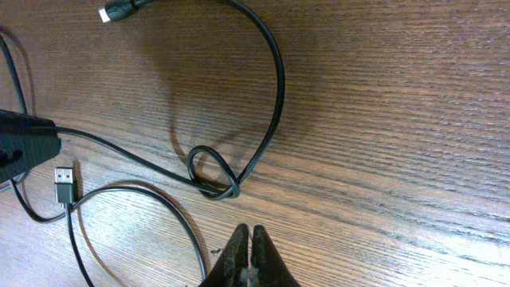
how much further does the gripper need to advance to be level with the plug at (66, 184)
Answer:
Roughly 0.101 meters.
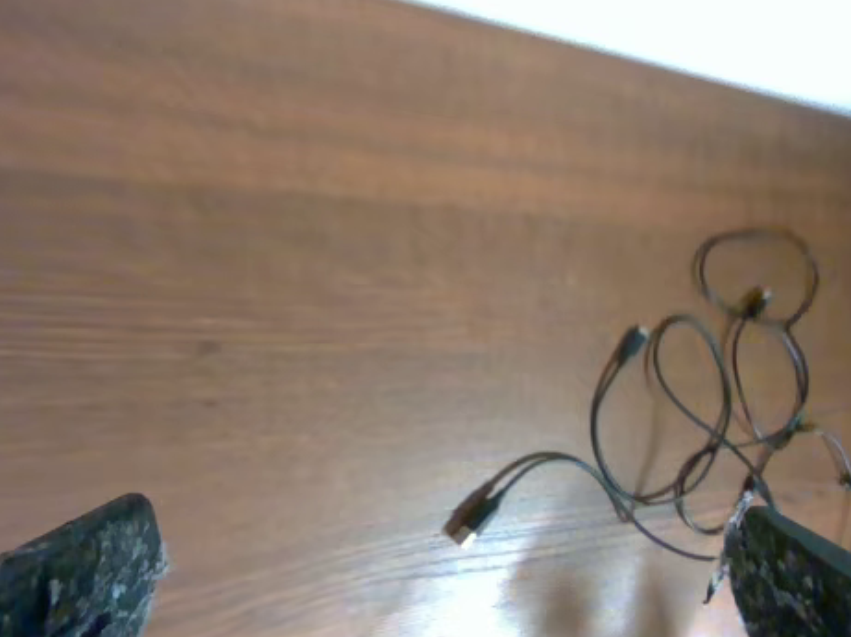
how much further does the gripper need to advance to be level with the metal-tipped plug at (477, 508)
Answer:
Roughly 0.263 meters.
